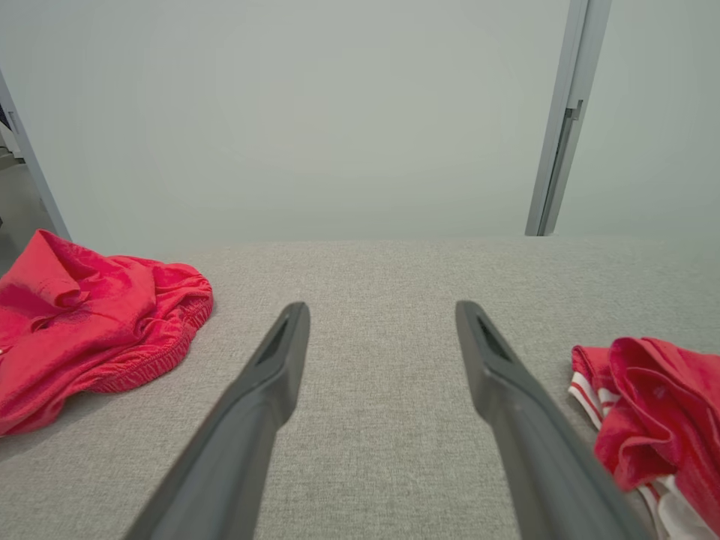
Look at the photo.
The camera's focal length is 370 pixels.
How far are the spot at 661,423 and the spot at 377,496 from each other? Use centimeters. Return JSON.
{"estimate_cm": 14}

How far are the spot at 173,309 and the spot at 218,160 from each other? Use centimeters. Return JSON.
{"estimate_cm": 51}

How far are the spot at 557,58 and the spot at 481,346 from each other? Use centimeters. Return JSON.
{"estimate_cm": 72}

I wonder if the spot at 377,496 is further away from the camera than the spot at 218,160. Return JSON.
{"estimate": false}

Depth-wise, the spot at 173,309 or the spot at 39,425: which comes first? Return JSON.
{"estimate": "spot at 39,425"}

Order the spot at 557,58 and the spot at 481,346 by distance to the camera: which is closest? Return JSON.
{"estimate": "spot at 481,346"}

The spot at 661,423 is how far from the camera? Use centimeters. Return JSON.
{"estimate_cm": 16}

